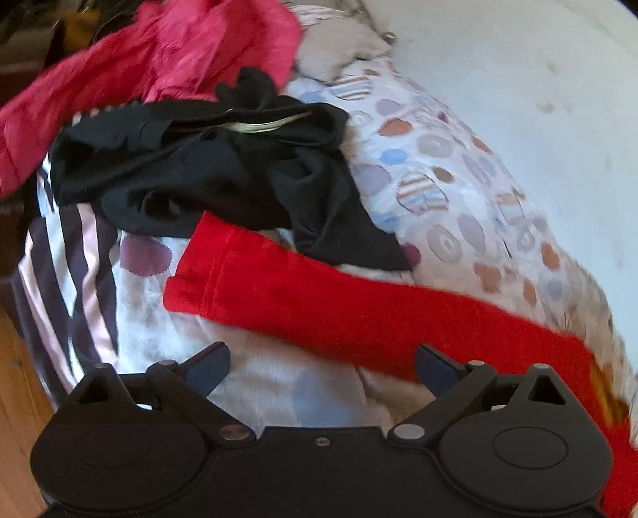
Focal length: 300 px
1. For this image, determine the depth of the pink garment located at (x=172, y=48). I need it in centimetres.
33.2 centimetres
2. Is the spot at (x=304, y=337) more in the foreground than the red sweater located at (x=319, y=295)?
Yes
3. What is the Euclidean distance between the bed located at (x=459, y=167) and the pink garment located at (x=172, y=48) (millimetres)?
513 millimetres
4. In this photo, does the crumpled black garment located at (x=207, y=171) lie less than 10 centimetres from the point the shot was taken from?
No
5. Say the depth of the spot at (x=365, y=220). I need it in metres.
0.342 metres
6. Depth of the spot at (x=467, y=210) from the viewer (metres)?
0.388 metres
